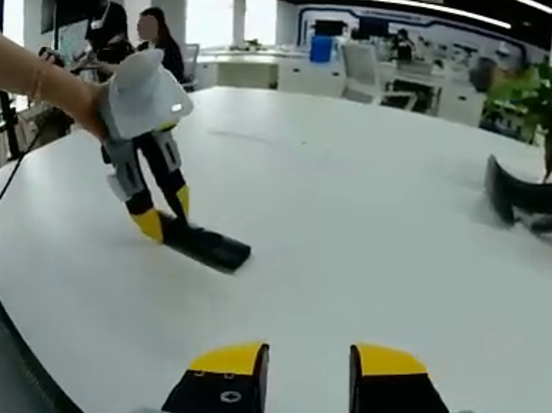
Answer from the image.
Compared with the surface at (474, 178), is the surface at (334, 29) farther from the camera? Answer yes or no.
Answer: yes
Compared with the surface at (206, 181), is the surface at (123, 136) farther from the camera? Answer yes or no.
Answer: no
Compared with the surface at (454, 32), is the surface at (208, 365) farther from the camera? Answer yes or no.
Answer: no
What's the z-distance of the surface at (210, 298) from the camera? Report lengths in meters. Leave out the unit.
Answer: 0.269
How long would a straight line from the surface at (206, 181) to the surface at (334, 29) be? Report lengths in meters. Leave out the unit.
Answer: 4.845
